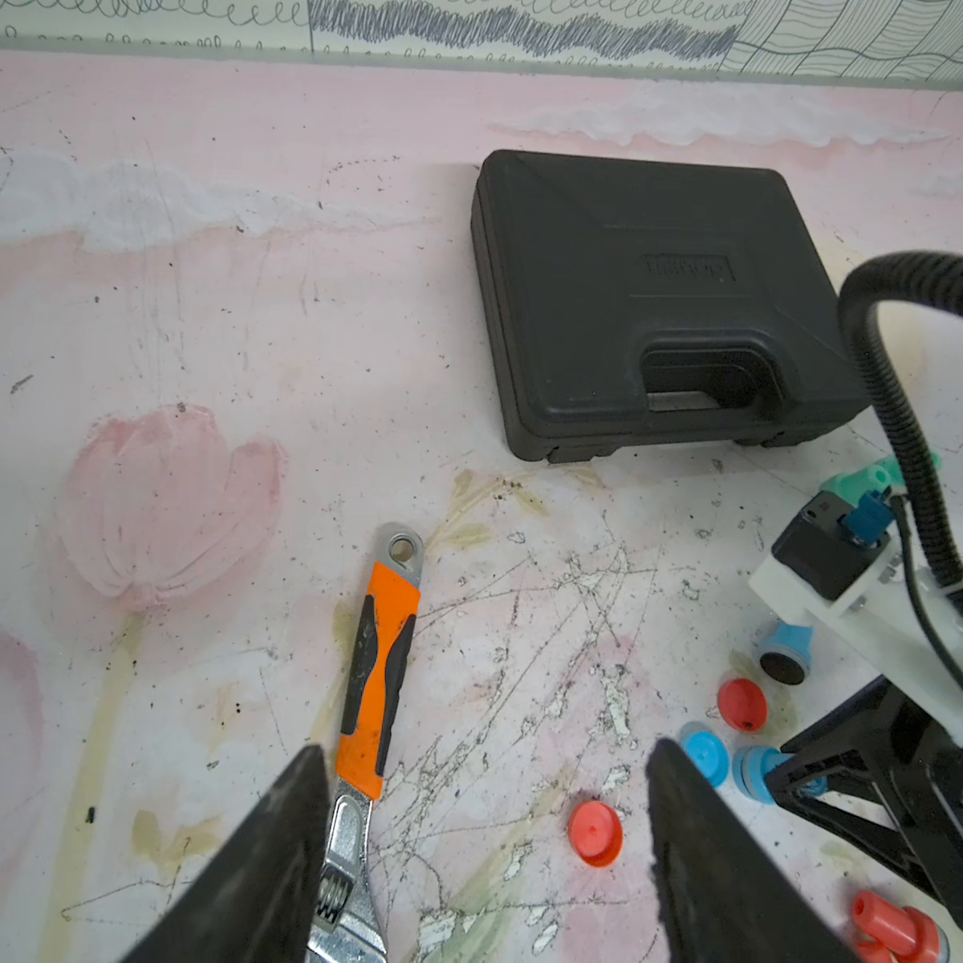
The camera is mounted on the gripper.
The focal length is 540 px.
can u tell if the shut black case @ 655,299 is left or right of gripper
right
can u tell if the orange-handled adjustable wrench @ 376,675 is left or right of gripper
left
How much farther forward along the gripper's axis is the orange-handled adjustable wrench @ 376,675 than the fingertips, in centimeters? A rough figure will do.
13 centimeters
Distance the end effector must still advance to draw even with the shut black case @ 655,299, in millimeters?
268 millimeters
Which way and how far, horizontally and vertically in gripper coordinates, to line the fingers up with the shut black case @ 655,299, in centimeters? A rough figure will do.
right 10 centimeters and up 3 centimeters
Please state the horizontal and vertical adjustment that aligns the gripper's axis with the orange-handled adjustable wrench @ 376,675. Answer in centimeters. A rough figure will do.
left 6 centimeters and down 12 centimeters
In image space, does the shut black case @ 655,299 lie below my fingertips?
no
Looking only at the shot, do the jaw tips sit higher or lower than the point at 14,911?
higher
